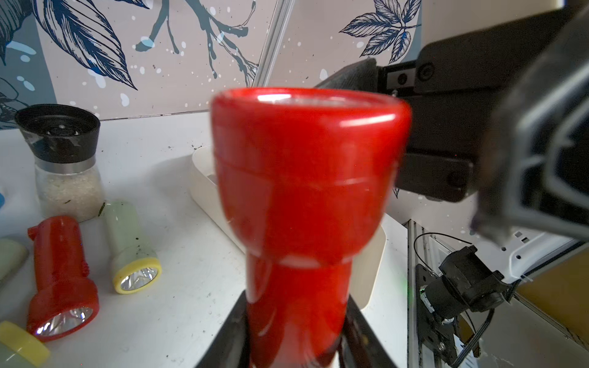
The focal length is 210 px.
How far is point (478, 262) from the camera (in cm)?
35.8
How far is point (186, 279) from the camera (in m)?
0.28
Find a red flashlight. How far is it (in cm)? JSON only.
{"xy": [64, 303], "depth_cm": 18.4}
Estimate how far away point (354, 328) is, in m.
0.07
